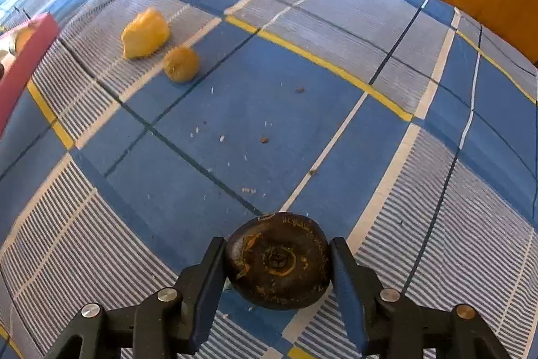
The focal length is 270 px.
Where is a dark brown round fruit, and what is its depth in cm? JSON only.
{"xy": [277, 256], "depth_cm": 10.4}
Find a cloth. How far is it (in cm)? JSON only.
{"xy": [460, 179], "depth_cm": 14.6}
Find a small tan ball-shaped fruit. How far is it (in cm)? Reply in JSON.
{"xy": [180, 63], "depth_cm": 15.1}
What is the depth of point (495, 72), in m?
0.190
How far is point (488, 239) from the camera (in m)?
0.131
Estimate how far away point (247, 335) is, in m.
0.110
